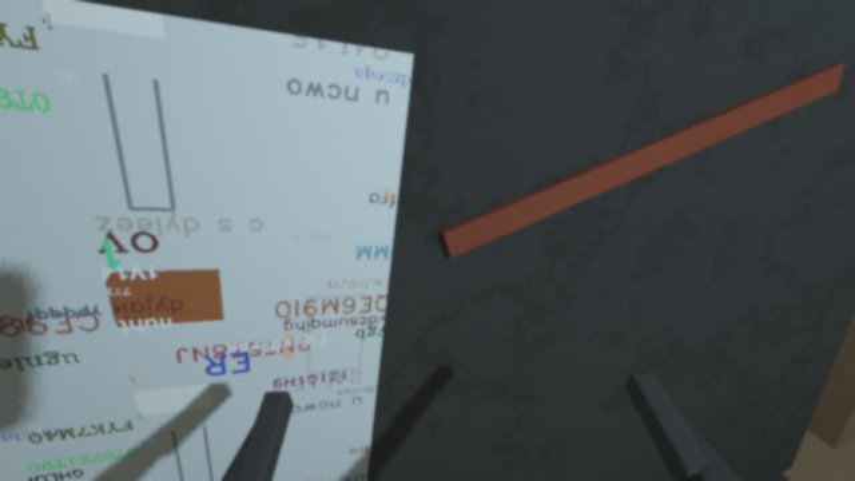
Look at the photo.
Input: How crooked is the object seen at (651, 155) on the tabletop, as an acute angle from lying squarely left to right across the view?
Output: 17 deg
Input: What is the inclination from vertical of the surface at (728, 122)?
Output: 89 deg
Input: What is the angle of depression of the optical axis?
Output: 58 deg
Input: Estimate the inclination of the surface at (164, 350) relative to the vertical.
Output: 90 deg
